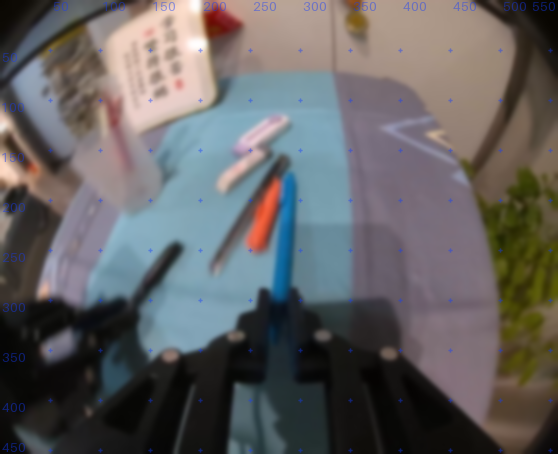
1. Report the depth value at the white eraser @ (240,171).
The depth is 7.5 inches.
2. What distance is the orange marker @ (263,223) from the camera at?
Approximately 6.4 inches.
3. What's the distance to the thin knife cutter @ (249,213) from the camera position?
The thin knife cutter @ (249,213) sits about 6.8 inches away.
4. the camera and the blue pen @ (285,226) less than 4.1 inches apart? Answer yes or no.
No
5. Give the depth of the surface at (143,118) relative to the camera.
10.8 inches or so.
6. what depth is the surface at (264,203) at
Roughly 6.7 inches from the viewpoint.
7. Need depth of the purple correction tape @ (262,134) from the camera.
That's 8.3 inches.
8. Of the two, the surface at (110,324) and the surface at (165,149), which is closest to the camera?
The nearer one is the surface at (110,324).
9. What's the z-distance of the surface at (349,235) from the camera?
It's roughly 6.2 inches from the lens.
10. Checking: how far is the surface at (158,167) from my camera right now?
It's about 9.2 inches away.
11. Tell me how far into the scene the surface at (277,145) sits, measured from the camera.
About 8.6 inches from the camera.
